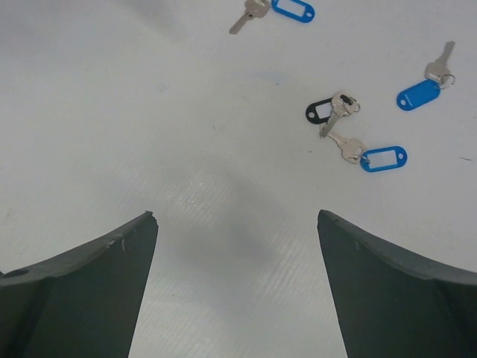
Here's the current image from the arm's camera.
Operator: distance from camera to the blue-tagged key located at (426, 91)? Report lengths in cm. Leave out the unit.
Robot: 29.7
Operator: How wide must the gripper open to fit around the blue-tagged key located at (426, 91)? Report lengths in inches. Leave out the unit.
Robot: 0.8
